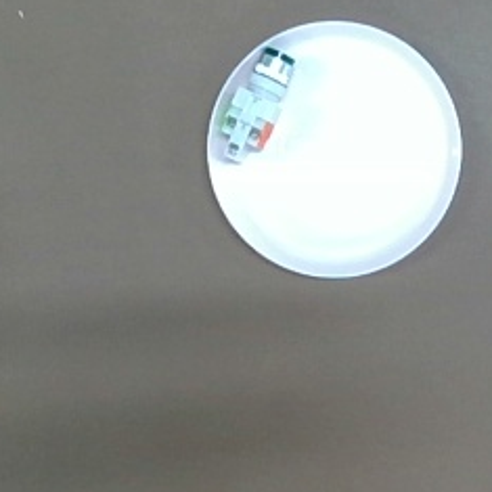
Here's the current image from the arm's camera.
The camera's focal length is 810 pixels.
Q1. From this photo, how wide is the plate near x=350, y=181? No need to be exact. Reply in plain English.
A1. I'd estimate 0.18 metres.

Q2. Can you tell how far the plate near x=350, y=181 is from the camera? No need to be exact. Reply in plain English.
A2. It's 0.60 metres away.

